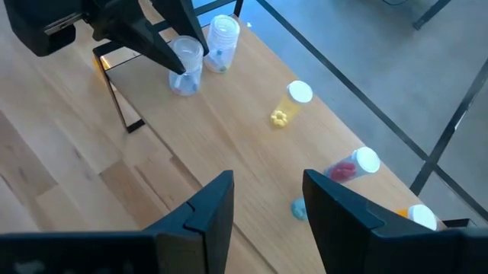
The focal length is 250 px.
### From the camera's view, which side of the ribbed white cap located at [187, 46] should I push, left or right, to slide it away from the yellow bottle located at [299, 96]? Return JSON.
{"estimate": "right"}

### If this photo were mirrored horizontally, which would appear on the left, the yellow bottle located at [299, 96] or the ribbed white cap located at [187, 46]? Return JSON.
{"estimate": "the yellow bottle"}

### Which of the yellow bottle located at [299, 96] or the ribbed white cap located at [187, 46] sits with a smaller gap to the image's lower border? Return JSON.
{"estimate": "the yellow bottle"}

